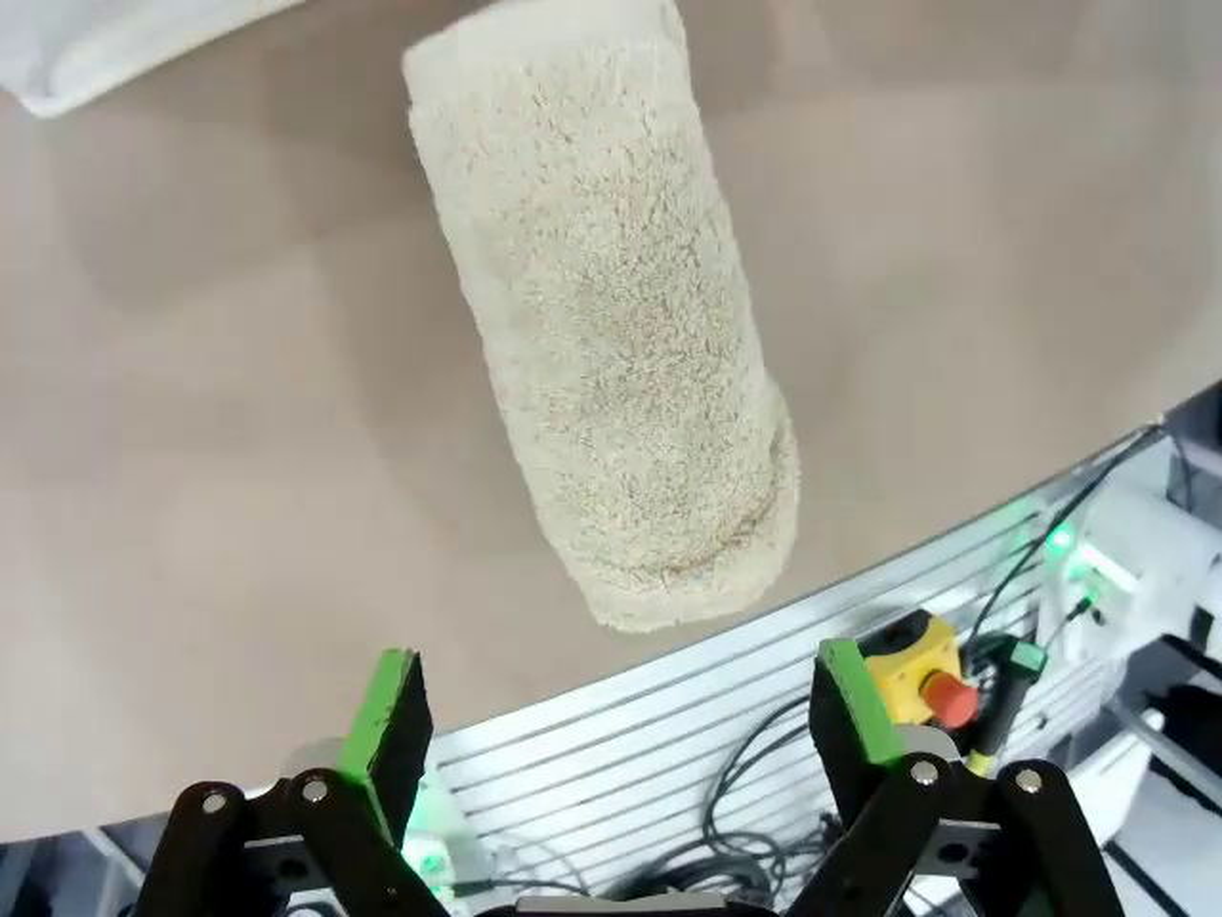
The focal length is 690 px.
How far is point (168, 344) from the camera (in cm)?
22.6
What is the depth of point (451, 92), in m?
0.173
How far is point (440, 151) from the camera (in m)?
0.184
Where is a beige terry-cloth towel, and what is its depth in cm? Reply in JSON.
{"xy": [583, 211], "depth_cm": 17.9}
